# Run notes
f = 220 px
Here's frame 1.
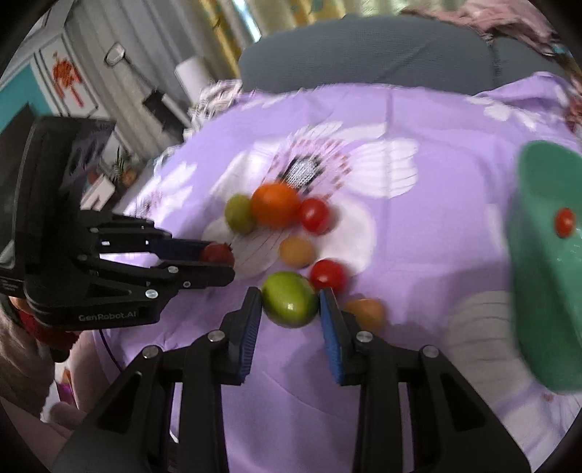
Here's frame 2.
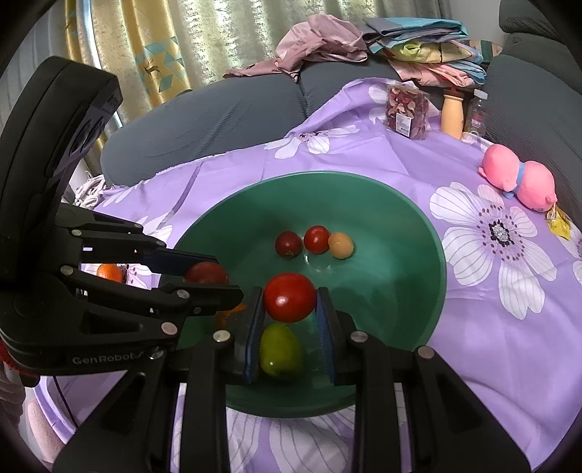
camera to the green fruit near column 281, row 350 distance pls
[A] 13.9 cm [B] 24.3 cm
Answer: A
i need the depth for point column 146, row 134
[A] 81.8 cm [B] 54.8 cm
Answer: B
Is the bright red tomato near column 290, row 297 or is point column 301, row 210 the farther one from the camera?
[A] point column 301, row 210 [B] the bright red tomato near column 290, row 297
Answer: A
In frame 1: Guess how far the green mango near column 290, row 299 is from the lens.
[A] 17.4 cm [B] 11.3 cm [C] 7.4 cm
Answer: B
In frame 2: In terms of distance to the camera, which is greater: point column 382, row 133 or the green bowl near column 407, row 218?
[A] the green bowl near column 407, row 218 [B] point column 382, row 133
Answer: B
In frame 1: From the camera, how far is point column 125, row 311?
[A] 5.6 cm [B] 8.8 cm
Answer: B
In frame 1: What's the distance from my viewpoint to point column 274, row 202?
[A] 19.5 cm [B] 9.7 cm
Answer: A
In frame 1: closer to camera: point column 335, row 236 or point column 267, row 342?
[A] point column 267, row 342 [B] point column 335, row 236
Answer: A
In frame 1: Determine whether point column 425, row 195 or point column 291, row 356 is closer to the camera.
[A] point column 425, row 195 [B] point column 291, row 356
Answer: B
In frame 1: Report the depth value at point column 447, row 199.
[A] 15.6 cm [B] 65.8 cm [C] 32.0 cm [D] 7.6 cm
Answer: A
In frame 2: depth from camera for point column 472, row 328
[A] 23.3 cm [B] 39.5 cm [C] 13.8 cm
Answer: C
